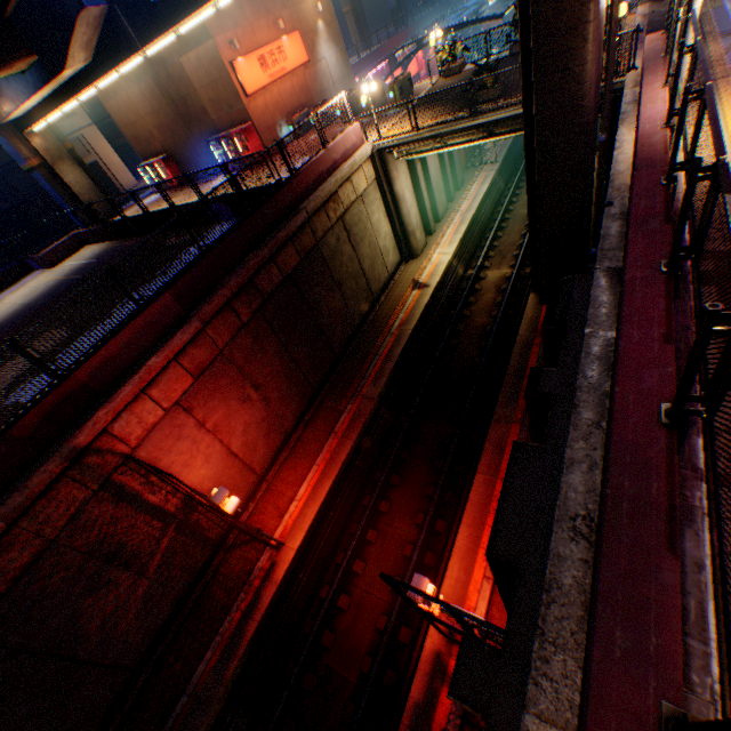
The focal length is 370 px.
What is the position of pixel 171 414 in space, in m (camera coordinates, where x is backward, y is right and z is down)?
(-10.31, -5.46, 1.37)

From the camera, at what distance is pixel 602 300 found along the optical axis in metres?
5.60

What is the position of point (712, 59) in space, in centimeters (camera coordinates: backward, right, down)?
(-1070, 1015, -895)

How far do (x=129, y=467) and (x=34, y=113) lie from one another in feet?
79.2

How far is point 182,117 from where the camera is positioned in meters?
22.9

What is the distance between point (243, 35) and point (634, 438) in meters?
26.6

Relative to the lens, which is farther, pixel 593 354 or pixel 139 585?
pixel 139 585

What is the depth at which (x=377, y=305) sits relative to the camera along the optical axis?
61.3 ft

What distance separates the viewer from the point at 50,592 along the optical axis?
27.3 feet

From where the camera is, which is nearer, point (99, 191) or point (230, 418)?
point (230, 418)

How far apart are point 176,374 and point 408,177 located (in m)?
14.9

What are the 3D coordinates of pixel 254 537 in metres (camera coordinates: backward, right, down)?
(-12.16, -3.70, 5.72)

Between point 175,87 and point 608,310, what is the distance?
26882mm

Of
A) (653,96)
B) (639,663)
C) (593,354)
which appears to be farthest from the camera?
(653,96)

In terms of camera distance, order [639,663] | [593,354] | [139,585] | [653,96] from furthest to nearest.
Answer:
[139,585] → [653,96] → [593,354] → [639,663]

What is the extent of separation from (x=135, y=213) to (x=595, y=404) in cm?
3109

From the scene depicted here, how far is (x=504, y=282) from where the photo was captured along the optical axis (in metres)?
18.5

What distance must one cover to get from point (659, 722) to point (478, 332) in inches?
606

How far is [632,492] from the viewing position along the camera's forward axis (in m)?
3.06

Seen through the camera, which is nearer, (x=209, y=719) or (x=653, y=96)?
(x=653, y=96)

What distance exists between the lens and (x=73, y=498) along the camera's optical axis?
27.9 feet

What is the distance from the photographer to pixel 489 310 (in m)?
17.5

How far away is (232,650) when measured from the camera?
9984 mm
